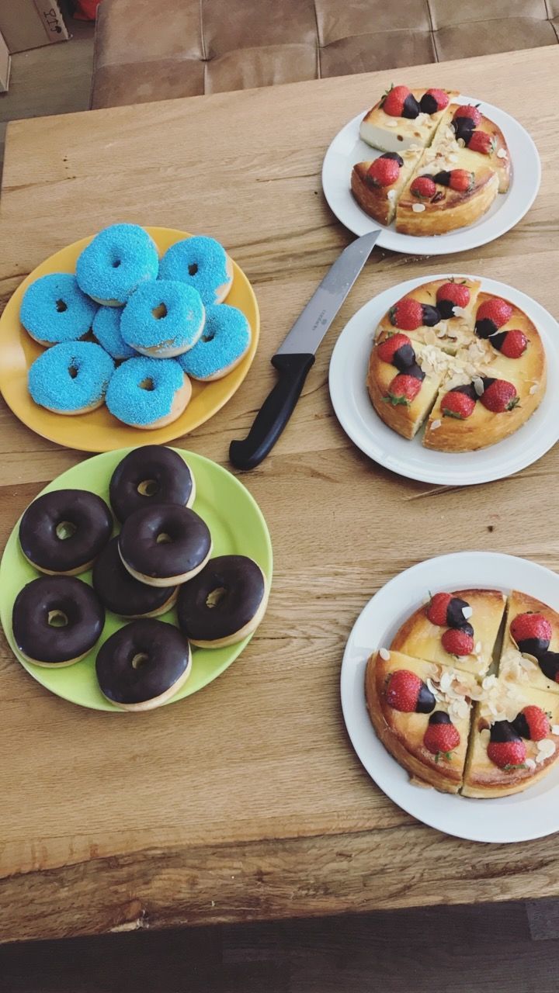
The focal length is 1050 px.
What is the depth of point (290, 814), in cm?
94.4
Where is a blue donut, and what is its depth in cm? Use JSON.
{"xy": [71, 378], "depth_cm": 109.2}
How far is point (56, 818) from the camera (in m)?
0.963
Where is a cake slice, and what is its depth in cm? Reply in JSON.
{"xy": [421, 715], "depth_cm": 92.5}
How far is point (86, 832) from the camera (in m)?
0.955
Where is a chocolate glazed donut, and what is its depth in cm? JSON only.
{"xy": [144, 664], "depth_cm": 95.9}
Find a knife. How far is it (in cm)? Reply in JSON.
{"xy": [300, 354], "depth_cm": 111.5}
